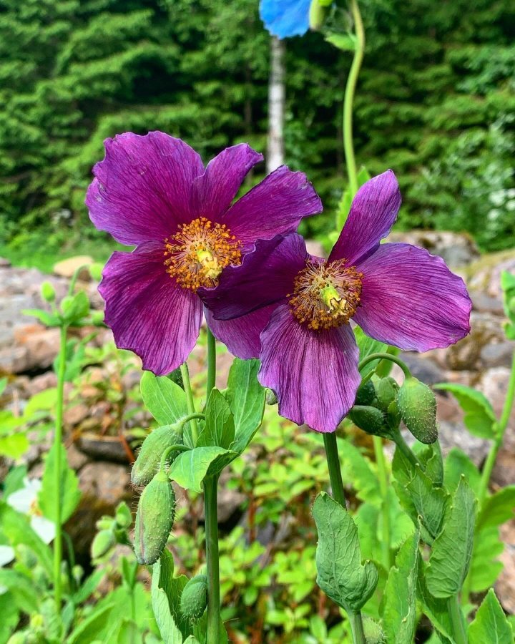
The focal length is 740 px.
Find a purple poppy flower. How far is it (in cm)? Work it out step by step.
Location: (337, 299)
Endpoints: (260, 353), (440, 258)
Size in pixels = √((440 - 260)² + (353 - 258)²) = 204 px
True size ≈ 7.1 cm
Depth = focal length · true size / size in pixels = 740 · 7.1 / 204 = 25.8 cm
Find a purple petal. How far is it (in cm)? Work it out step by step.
Location: (309, 370)
Endpoints: (275, 311), (339, 423)
Size in pixels = √((339 - 275)² + (423 - 311)²) = 129 px
True size ≈ 4.5 cm
Depth = focal length · true size / size in pixels = 740 · 4.5 / 129 = 25.8 cm
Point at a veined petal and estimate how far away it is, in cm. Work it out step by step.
Location: (150, 308)
Endpoints: (120, 252), (177, 366)
Size in pixels = √((177 - 120)² + (366 - 252)²) = 127 px
True size ≈ 4.6 cm
Depth = focal length · true size / size in pixels = 740 · 4.6 / 127 = 26.8 cm
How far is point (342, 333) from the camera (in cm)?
26.8
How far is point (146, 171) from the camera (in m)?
0.266
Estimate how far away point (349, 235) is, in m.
0.261
